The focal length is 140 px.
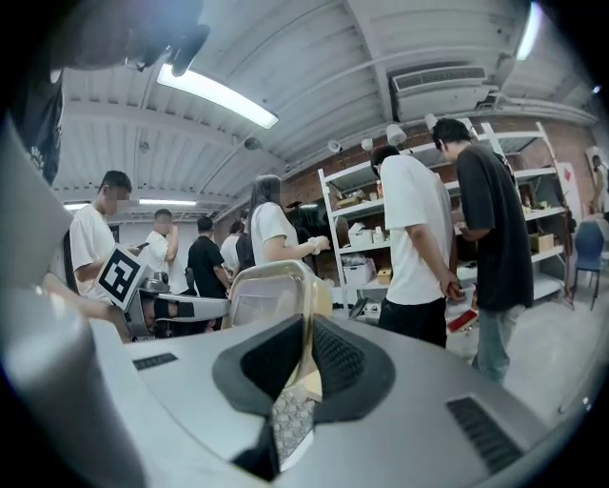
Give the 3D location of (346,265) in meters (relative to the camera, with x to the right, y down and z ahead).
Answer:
(0.428, 0.238, 1.533)

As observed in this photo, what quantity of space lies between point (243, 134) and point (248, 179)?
1334mm

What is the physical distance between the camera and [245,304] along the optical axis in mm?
179

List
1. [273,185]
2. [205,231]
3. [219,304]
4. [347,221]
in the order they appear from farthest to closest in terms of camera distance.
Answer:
[347,221] > [205,231] > [273,185] > [219,304]

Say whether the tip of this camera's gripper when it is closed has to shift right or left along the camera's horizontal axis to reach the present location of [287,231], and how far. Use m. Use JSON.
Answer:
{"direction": "left", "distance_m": 0.095}

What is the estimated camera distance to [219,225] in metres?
4.044

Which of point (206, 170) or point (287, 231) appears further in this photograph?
point (206, 170)

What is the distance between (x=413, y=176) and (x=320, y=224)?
138.5cm

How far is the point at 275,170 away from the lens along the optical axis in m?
2.684

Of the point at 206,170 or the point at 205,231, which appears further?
the point at 206,170

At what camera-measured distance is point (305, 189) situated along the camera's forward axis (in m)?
2.391

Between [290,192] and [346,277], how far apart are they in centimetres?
185.4

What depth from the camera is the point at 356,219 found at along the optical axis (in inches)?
77.22

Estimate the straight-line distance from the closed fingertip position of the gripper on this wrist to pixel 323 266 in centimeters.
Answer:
223.9

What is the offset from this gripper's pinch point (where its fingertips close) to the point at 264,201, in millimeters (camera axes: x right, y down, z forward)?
(-241, -292, 666)

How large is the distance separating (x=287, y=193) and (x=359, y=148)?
1.457 meters

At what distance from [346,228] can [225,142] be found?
200.7cm

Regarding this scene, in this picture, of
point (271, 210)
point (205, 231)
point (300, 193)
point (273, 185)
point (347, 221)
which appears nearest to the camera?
point (271, 210)

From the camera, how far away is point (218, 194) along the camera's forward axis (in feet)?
10.345

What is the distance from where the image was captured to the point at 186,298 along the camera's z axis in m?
0.152

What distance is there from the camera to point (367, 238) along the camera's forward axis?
54.09 inches

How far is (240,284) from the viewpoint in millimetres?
193

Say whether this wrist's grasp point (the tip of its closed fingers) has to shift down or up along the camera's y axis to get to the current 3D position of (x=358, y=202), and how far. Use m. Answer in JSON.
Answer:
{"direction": "up", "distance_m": 0.527}

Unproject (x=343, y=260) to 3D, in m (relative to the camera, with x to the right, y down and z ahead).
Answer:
(0.392, 0.189, 1.565)

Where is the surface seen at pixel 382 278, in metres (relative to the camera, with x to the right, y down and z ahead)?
(0.733, 0.346, 1.304)

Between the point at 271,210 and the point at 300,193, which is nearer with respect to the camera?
the point at 271,210

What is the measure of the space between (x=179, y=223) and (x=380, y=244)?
5.084 meters
